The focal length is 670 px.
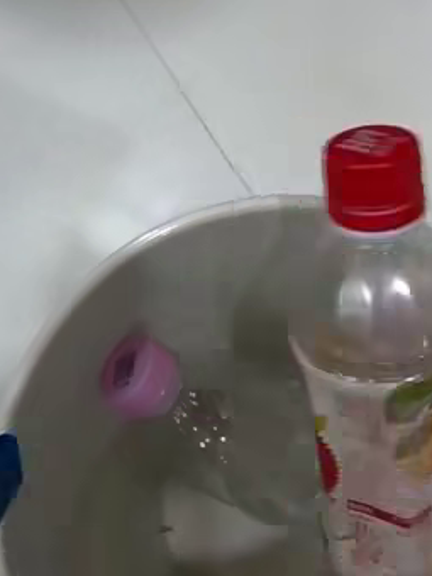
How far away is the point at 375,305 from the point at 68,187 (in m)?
0.36

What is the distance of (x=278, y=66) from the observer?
1.827 feet

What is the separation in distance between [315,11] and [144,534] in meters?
0.45

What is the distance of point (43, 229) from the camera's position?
51.5 centimetres

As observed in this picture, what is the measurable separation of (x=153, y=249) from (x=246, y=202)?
4.1 centimetres

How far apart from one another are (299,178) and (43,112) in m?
0.22

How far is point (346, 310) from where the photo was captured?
0.742ft

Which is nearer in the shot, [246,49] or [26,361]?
[26,361]

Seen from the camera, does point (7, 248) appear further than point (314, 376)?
Yes

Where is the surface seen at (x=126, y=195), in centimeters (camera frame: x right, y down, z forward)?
(-6.9, -7.2, 52.0)

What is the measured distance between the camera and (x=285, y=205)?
25.9 centimetres

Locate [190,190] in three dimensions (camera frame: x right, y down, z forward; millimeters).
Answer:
(-19, -76, 519)

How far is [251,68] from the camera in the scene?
1.829 feet

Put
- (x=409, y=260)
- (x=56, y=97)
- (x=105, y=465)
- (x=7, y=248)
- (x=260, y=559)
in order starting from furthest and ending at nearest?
(x=56, y=97), (x=7, y=248), (x=260, y=559), (x=105, y=465), (x=409, y=260)

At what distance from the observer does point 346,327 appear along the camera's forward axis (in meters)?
0.23

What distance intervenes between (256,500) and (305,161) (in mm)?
259

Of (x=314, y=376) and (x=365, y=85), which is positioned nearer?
(x=314, y=376)

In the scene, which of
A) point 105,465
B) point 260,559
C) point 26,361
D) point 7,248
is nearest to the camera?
point 26,361

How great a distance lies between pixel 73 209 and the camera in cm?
51.8

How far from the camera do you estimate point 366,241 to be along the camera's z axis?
21.7cm

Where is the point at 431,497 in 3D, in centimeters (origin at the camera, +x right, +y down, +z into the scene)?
(8.1, 7.9, 24.9)

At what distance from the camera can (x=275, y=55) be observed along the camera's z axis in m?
0.56

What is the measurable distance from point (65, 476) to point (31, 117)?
1.182ft
